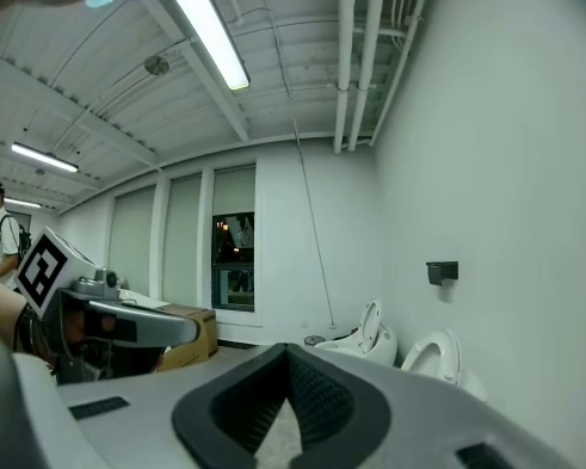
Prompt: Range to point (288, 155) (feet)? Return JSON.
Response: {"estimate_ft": 7.8}

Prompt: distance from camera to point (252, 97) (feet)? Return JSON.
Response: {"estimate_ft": 5.8}

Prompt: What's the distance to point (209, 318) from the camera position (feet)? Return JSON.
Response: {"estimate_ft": 5.9}

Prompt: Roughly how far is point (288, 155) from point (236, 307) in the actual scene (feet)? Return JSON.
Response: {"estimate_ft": 7.3}

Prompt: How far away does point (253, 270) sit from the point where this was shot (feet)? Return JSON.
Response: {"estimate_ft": 7.9}

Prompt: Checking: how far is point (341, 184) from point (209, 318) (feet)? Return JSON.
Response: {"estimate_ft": 7.4}

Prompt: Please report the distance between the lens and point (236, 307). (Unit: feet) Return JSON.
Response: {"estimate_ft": 7.7}

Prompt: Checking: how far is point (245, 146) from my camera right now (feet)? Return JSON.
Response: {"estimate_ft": 8.2}

